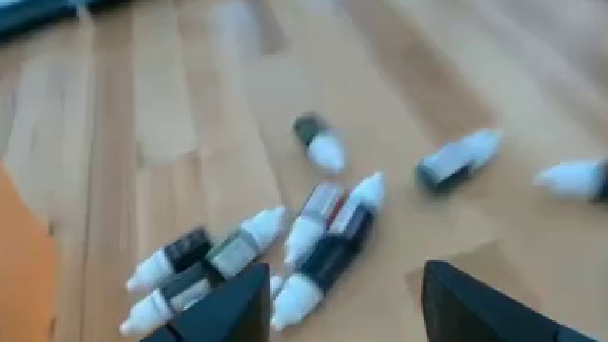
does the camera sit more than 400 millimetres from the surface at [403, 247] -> no
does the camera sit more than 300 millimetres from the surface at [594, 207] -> no
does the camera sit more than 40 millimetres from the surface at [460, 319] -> yes
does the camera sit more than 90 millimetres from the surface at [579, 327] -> yes
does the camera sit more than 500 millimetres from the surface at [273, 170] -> no
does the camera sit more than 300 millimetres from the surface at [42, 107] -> yes
